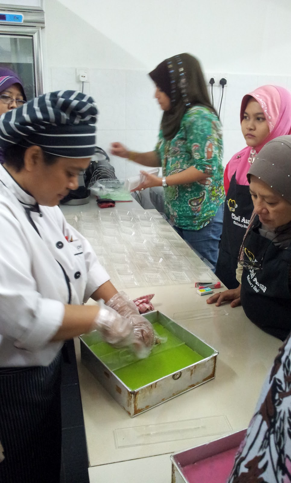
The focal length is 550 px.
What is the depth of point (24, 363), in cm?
149.4
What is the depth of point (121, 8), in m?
3.36
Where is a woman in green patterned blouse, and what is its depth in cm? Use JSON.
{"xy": [187, 155], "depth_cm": 236.2}
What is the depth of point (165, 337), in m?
1.70
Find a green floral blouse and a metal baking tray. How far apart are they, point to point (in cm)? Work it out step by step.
Green floral blouse: at (200, 157), depth: about 227.0 cm
Metal baking tray: at (159, 385), depth: about 149.7 cm
Gap in the image plane: about 76.3 cm
Depth gap = 227.0 - 149.7 = 77.3 cm
Distance = sqrt(gap in the image plane^2 + depth gap^2) = sqrt(76.3^2 + 77.3^2) = 108.6 cm
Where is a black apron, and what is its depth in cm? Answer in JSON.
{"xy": [233, 231], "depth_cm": 221.9}
